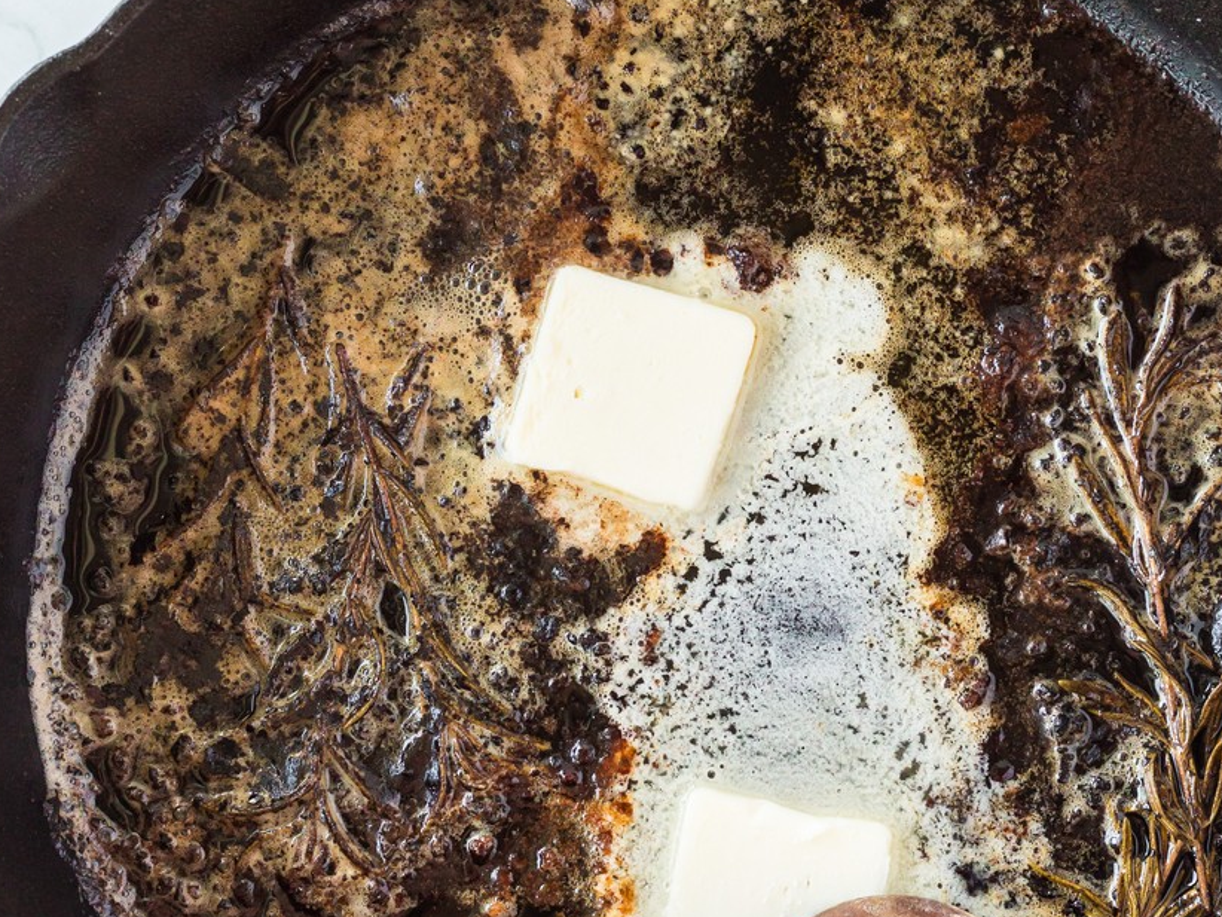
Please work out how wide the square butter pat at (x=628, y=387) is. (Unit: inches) 1.5 inches
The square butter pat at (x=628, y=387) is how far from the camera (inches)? 17.0 inches
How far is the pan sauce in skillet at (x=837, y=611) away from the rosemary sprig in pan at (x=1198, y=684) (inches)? 2.5 inches
